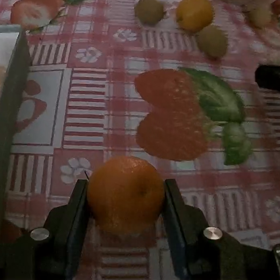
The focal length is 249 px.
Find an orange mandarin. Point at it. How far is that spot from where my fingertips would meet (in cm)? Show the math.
Where the fingertips would meet: pixel (124, 189), depth ≈ 13.1 cm
Orange mandarin: pixel (126, 197), depth ≈ 9.7 cm
Forward = object depth − fingertip depth = 9.7 − 13.1 = -3.4 cm
Right of the fingertips ≈ 0.1 cm
Down from the fingertips ≈ -0.6 cm
Total distance = √(forward² + right² + down²) = √((-3.4)² + 0.1² + (-0.6)²) = 3.5 cm
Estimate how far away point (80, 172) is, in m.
0.137
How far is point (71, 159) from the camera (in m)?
0.141
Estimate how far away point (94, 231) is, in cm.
12.1
